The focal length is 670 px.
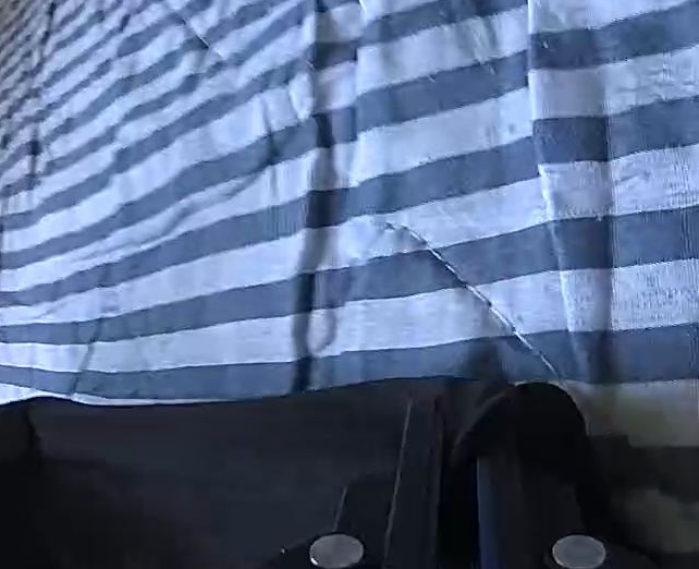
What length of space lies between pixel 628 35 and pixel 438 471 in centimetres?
9.6

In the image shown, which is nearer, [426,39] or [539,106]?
[539,106]

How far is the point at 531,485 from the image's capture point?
0.309ft

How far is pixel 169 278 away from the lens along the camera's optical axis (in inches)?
9.02

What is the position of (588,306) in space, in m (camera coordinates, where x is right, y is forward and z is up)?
(0.046, 0.125, -0.005)

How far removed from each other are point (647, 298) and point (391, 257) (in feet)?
0.211

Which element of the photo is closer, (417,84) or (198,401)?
(417,84)

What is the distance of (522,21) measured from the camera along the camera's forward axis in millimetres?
146

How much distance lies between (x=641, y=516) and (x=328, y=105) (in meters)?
0.135

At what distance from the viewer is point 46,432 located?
23.1cm

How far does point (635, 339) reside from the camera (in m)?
0.118

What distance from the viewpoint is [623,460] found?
0.379ft

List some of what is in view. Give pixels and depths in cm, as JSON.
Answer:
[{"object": "pants", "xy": [194, 492], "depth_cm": 18.4}]

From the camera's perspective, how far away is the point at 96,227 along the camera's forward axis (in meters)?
0.280

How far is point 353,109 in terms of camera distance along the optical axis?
0.180 metres

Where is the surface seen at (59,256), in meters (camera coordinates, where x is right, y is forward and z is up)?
(-0.141, 0.306, 0.012)

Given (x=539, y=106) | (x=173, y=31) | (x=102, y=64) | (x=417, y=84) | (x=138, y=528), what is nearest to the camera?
(x=539, y=106)

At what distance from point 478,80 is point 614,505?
0.326ft
